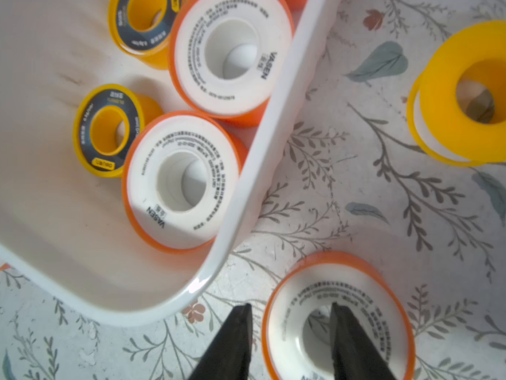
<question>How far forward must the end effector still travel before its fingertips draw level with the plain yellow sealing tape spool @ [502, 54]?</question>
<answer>5.7 centimetres</answer>
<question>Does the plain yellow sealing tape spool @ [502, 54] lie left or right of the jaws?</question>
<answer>Right</answer>
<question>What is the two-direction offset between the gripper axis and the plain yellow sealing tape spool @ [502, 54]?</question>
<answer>Right 9.2 centimetres / up 8.6 centimetres</answer>
